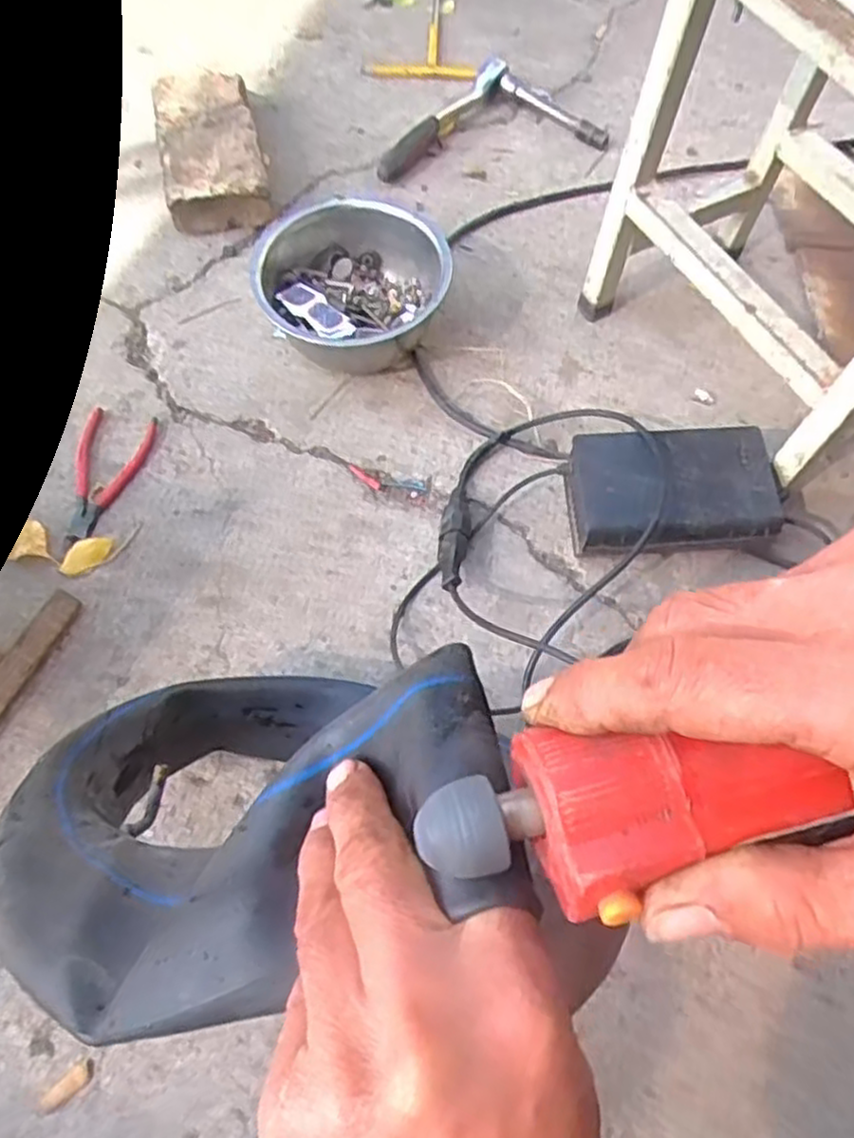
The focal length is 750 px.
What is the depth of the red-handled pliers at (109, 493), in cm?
66.6
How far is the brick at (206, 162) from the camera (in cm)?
81.7
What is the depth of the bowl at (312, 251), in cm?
70.4
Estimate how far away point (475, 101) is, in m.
0.844
